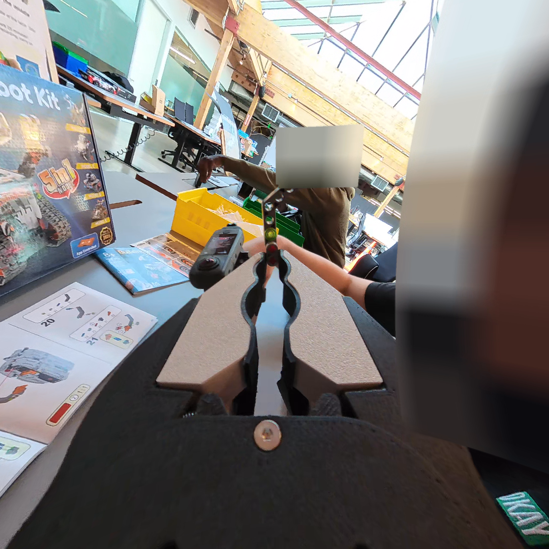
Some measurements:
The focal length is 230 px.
farther from camera (the point at (421, 523) vs the point at (372, 63)) ... The point at (372, 63).
the point at (222, 511) camera depth ... 4.0 cm.
range to the point at (68, 354) ... 25.3 cm.
depth order the point at (98, 369) vs the point at (248, 13) - farther ... The point at (248, 13).
distance the point at (68, 354) to the point at (248, 13) ... 720.1 cm.
camera-to-point at (41, 221) distance ... 28.4 cm.
